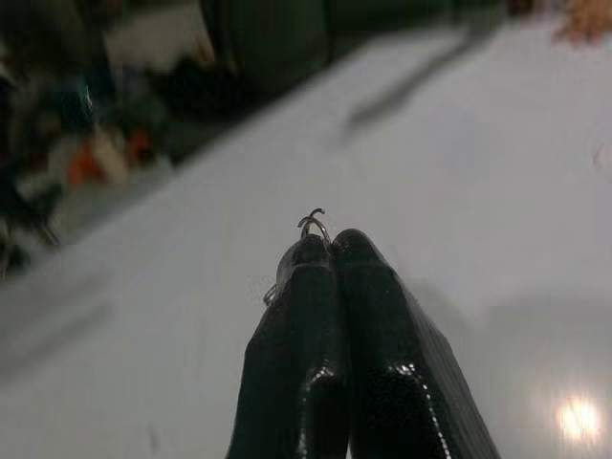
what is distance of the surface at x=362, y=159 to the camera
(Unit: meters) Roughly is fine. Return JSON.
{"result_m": 0.35}

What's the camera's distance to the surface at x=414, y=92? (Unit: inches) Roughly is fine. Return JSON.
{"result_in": 18}

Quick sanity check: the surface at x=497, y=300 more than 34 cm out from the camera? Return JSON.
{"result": false}

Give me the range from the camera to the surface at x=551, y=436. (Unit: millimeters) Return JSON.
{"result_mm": 132}

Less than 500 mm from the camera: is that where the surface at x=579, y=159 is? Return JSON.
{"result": true}

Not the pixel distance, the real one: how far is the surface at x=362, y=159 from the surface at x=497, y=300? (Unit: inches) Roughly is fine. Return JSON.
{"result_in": 8}

